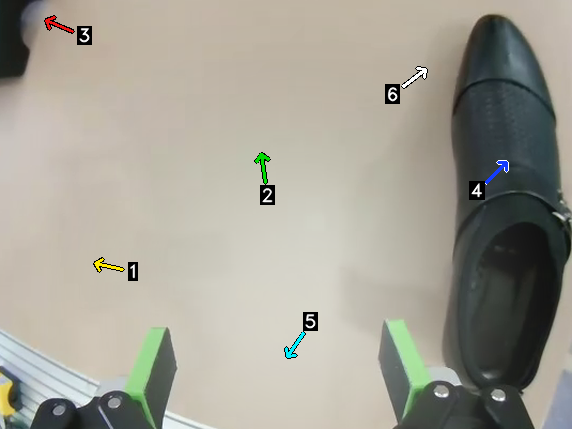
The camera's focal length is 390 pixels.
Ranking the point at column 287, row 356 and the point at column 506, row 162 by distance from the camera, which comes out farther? The point at column 287, row 356
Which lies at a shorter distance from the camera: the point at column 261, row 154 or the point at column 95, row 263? The point at column 261, row 154
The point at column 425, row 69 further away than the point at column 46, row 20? No
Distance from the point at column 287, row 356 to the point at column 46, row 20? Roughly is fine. 52 centimeters
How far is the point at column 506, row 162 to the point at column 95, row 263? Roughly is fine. 39 centimeters
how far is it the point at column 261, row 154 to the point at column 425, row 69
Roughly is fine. 16 centimeters
